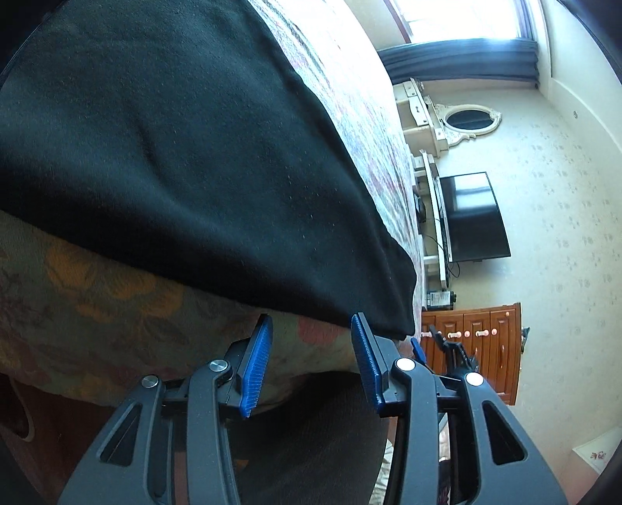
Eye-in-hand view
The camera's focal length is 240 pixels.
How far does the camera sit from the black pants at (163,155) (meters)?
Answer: 0.077 meters
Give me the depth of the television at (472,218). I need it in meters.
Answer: 1.598 meters
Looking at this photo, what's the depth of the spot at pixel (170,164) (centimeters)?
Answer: 8.0 centimeters
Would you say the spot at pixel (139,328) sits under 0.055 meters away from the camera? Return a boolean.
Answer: False
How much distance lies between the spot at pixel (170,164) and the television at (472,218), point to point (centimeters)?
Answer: 207.2 centimeters
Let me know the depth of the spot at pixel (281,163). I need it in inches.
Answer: 5.3 inches
